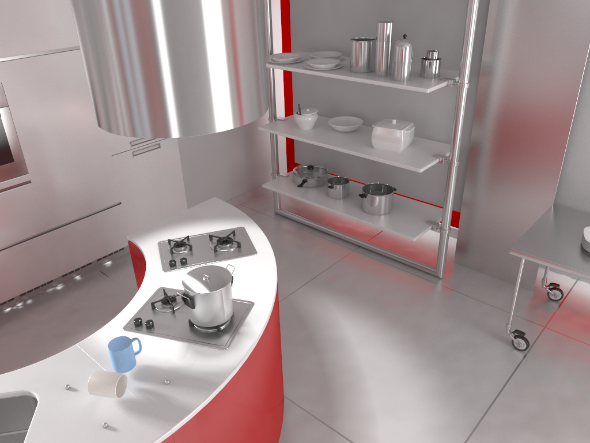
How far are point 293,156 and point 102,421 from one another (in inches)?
154

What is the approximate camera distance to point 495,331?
325 centimetres

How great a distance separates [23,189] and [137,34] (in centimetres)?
234

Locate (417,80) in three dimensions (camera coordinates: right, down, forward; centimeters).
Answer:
(77, -89, 321)

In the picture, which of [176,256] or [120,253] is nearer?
[176,256]

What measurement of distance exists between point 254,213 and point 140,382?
122 inches

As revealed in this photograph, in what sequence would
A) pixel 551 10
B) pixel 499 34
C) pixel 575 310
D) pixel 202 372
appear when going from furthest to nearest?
pixel 575 310 > pixel 499 34 > pixel 551 10 > pixel 202 372

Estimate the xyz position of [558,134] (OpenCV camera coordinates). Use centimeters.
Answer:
(160, -53, 311)

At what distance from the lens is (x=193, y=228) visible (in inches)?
108

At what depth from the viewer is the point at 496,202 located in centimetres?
354

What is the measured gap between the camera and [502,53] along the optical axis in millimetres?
3153

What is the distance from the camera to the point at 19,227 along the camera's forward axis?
346cm

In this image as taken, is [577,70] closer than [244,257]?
No

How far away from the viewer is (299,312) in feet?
11.4

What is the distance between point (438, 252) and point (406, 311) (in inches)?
21.2

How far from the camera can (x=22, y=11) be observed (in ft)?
10.1

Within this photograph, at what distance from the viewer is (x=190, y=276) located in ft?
6.47

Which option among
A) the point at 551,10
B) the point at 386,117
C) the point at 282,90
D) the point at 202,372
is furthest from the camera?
the point at 282,90

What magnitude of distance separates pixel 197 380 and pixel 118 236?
258 cm

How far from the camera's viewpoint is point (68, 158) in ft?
11.7

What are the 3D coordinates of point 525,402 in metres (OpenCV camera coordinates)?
(1.24, 0.97, 2.74)

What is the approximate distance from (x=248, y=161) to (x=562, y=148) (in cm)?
276

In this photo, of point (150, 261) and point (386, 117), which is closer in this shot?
point (150, 261)
